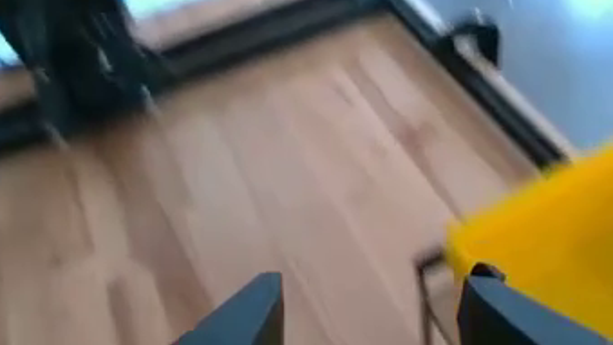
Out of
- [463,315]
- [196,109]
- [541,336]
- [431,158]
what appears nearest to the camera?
[541,336]

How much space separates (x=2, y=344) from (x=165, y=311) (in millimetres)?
143

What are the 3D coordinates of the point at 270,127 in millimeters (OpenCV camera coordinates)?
(-38, -47, 628)

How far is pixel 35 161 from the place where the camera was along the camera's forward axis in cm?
64.5

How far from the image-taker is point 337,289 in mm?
492

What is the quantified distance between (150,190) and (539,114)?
39.6cm

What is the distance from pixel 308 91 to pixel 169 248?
0.770ft

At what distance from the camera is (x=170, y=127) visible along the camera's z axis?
649 mm

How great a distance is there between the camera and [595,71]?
70.44 inches

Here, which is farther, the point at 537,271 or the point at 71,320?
the point at 71,320

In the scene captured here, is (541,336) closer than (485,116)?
Yes

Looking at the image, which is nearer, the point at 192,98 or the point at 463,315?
the point at 463,315

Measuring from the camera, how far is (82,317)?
50.9 centimetres

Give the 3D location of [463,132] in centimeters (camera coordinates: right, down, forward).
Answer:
(15.7, -3.9, 58.6)

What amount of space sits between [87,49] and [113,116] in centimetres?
8.2

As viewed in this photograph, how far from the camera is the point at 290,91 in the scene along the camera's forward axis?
66.1cm

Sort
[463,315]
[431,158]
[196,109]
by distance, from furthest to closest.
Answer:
[196,109], [431,158], [463,315]

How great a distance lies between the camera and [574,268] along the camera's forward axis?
30.2 cm

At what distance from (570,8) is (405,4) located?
1543 millimetres

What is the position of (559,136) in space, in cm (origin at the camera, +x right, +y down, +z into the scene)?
(24.6, -3.5, 56.6)

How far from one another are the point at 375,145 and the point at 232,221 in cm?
16.1

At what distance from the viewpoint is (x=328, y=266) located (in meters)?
0.508

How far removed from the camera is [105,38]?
63.7cm
